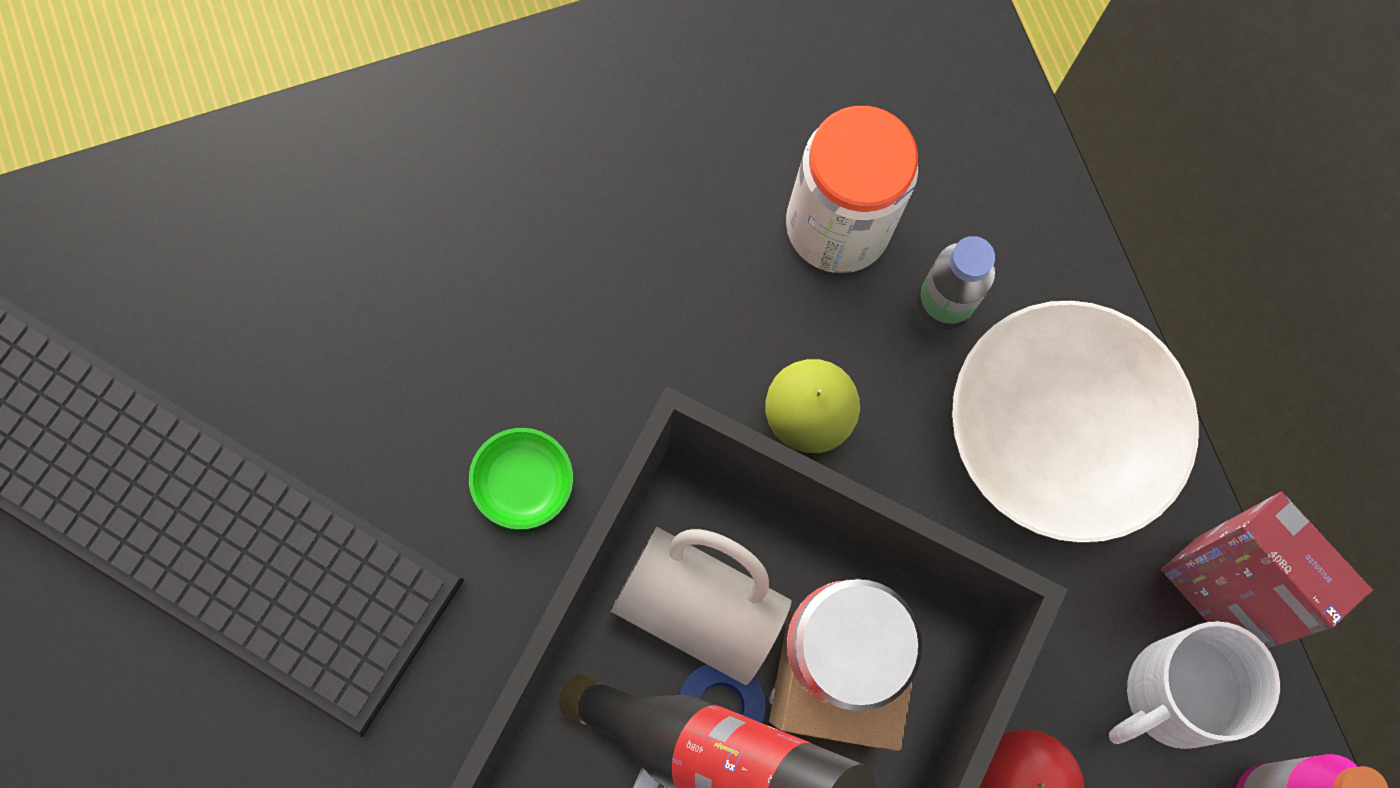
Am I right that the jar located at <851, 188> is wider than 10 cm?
No.
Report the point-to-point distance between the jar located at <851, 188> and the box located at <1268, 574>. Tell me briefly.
Estimated: 37.9 cm.
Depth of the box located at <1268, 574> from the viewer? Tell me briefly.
About 111.5 cm from the camera.
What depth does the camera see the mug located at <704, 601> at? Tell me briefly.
Looks like 114.8 cm.
